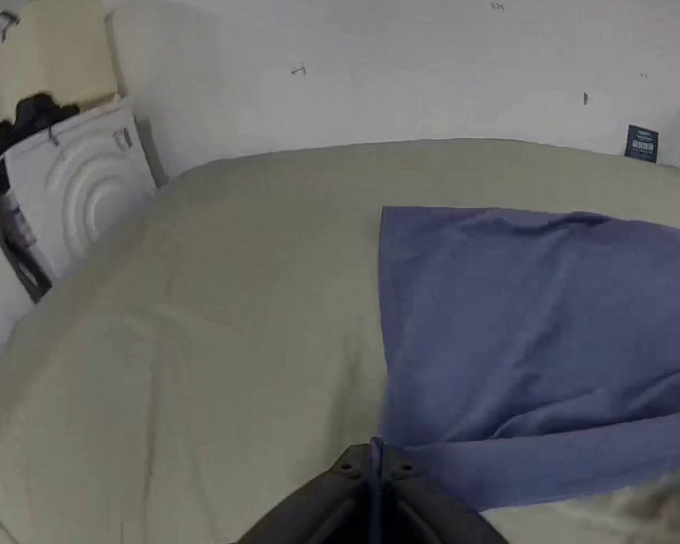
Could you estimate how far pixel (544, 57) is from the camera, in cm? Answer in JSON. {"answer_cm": 76.6}
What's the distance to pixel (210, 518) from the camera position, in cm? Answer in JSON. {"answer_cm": 16.5}
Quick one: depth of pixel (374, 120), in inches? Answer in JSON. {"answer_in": 39.4}
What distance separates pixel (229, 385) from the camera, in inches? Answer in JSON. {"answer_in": 10.2}
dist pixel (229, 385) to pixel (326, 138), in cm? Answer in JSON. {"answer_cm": 97.3}
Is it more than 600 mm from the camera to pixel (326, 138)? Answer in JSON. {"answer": true}
